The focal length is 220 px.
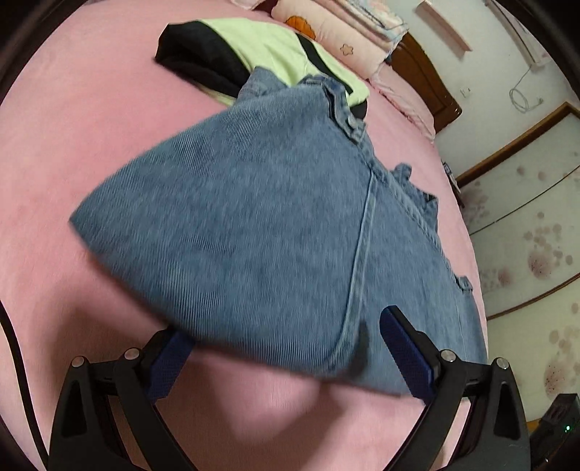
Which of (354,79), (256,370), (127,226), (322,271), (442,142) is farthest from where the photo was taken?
(442,142)

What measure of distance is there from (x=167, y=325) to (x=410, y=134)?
108.6cm

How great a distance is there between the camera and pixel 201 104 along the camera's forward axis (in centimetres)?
16.5

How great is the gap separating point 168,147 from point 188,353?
0.102 metres

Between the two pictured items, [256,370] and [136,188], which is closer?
[136,188]

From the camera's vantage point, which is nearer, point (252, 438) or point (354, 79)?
point (252, 438)

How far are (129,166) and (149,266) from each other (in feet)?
0.163

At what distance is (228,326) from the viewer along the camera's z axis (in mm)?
88

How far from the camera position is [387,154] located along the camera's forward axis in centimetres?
41.4

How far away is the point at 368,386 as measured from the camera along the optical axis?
130mm

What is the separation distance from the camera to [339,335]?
115 mm

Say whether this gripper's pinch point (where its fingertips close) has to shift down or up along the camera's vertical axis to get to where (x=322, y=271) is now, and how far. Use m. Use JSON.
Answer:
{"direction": "up", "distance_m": 0.021}

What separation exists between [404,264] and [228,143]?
0.643 feet

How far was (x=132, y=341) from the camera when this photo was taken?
0.080 m

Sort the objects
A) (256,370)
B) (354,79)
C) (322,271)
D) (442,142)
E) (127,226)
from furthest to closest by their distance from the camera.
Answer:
(442,142) → (354,79) → (322,271) → (256,370) → (127,226)

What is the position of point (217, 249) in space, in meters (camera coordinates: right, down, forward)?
(-0.033, 0.001, 0.098)

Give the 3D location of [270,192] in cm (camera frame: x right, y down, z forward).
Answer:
(-1.1, -3.2, 12.9)

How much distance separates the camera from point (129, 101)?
0.397ft

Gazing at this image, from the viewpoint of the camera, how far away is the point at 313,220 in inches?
5.55

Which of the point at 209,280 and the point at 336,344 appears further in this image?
the point at 336,344

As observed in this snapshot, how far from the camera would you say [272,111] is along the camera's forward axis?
13.9cm

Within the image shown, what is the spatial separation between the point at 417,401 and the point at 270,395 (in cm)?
17.7

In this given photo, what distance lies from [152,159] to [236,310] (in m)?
0.082

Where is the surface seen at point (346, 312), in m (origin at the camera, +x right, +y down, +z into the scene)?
(0.033, 0.038, 0.124)

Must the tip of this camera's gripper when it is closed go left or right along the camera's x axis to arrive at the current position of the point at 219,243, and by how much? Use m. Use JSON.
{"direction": "left", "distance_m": 0.032}

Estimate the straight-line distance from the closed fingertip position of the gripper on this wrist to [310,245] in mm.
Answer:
38

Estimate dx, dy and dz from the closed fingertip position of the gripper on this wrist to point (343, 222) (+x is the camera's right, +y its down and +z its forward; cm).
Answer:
(4.0, -5.2, 2.9)
